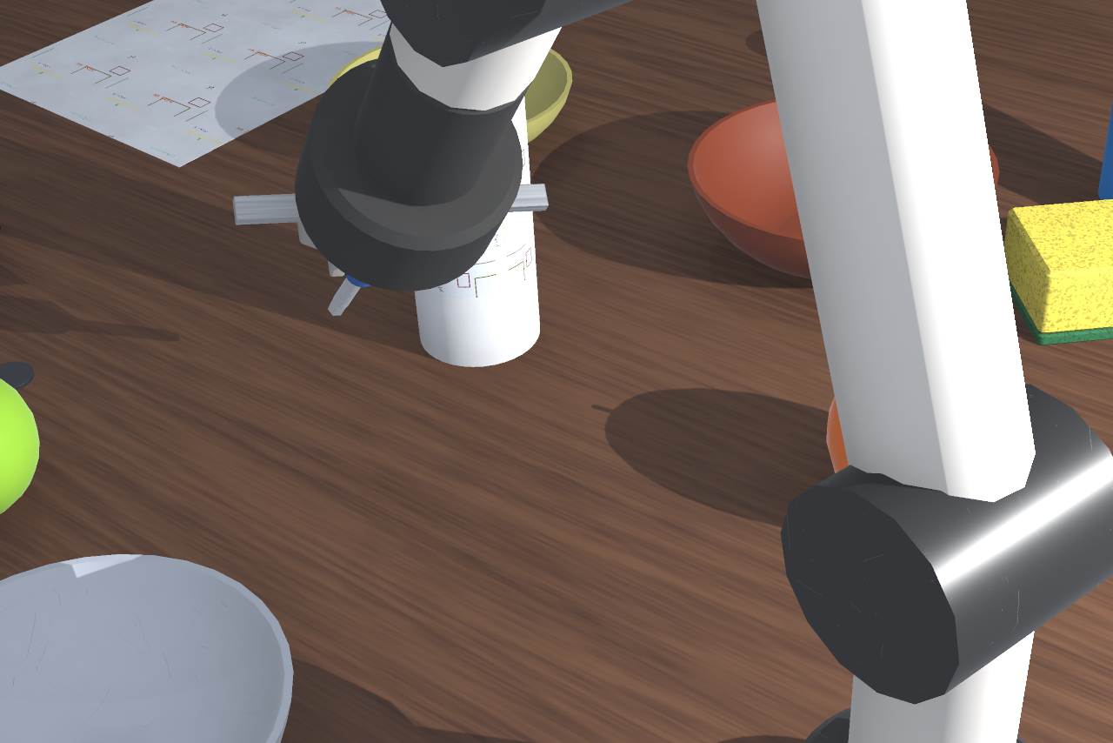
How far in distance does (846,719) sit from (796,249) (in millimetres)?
293

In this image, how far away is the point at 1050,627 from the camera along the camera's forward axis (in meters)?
0.647

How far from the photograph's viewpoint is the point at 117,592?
0.632 m

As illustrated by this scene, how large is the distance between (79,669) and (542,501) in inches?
8.06

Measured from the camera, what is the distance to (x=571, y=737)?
614mm

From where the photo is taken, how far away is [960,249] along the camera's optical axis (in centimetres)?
42.3

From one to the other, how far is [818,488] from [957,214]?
87 millimetres

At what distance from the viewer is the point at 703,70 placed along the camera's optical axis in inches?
41.50

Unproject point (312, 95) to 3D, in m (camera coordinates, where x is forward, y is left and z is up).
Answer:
(1.054, 0.154, 0.174)

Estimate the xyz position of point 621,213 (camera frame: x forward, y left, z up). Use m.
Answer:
(0.917, -0.036, 0.087)

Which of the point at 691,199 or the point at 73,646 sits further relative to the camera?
the point at 691,199

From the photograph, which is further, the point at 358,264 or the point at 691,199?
the point at 691,199

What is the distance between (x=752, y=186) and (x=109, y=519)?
0.386 m

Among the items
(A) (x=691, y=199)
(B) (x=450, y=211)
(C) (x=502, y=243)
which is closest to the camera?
(B) (x=450, y=211)

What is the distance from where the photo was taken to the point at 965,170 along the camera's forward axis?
1.375 ft

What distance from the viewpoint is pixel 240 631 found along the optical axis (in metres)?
0.614

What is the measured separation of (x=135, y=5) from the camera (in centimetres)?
118.4

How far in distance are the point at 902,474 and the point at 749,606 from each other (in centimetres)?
22.7

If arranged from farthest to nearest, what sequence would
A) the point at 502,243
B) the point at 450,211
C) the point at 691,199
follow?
the point at 691,199 → the point at 502,243 → the point at 450,211

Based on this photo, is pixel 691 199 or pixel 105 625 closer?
pixel 105 625

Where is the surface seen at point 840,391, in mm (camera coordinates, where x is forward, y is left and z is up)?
(455, -77, -5)

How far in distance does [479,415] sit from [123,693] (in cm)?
21.8

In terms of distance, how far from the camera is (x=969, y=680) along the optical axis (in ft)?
1.565
